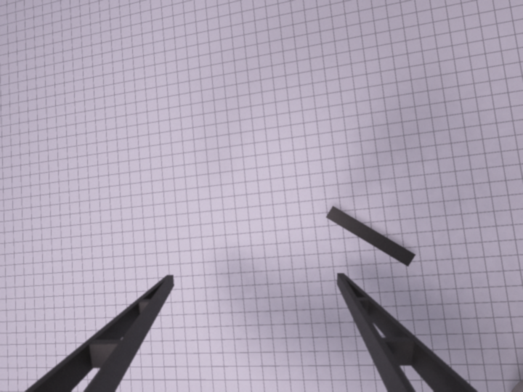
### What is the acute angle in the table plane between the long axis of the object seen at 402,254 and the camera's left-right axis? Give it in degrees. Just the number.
32

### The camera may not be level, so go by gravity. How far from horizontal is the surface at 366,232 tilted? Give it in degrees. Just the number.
0

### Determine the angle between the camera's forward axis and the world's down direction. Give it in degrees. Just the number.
11

